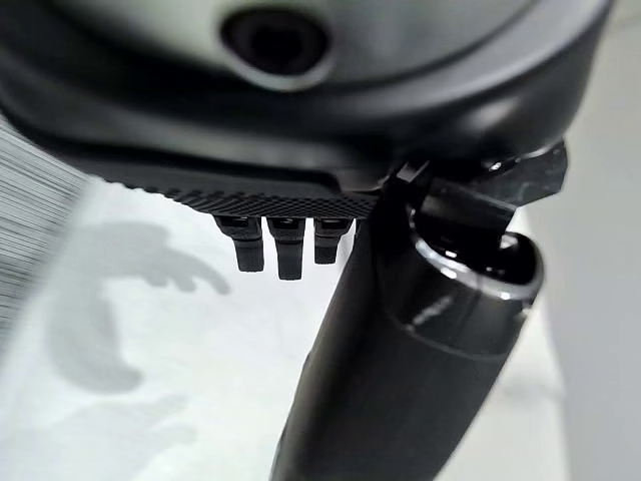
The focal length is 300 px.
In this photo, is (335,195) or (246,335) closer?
(335,195)

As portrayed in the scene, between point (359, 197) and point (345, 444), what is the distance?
0.06 metres

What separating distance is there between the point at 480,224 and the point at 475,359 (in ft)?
0.09

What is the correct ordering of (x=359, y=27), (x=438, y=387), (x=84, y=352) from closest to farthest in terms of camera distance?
1. (x=359, y=27)
2. (x=438, y=387)
3. (x=84, y=352)

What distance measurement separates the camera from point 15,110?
0.159ft

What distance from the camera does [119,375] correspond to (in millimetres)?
241

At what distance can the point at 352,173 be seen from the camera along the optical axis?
0.212 ft

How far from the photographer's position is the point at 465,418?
73 millimetres

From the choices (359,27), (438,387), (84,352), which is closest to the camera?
(359,27)

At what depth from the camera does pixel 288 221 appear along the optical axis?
11.7 cm

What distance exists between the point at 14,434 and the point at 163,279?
14.9 cm

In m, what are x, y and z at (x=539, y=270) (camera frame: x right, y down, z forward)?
(0.045, 0.004, 0.068)

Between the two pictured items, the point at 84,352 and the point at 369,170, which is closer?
the point at 369,170

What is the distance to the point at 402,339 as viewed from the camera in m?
0.06

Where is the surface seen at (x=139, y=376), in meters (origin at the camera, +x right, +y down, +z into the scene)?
(-0.157, 0.100, 0.245)

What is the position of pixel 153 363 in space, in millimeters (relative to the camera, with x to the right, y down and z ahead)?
(-149, 91, 250)

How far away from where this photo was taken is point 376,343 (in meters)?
0.07

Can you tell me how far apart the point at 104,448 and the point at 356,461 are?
0.25 meters

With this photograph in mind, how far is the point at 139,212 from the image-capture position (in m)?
0.27

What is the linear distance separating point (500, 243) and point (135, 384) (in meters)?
0.28

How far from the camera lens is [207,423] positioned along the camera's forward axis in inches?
10.52

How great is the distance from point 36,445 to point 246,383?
0.511ft

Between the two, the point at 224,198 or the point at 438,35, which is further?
the point at 224,198
